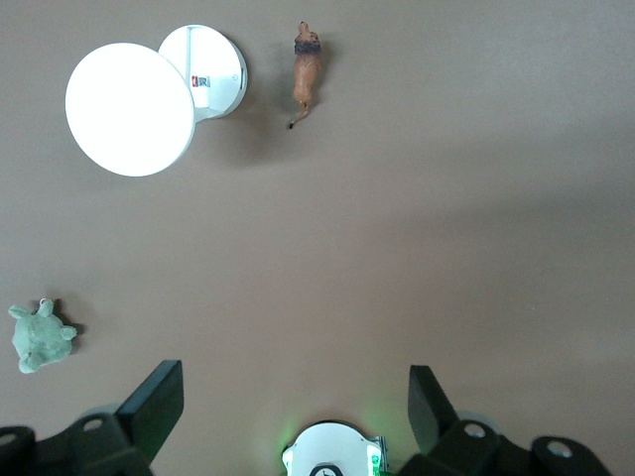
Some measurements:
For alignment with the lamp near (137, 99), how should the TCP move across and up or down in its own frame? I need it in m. left by 0.158 metres, up by 0.176 metres
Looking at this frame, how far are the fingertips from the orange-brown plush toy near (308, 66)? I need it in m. 0.428 metres
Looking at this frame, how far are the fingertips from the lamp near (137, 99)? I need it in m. 0.311 metres
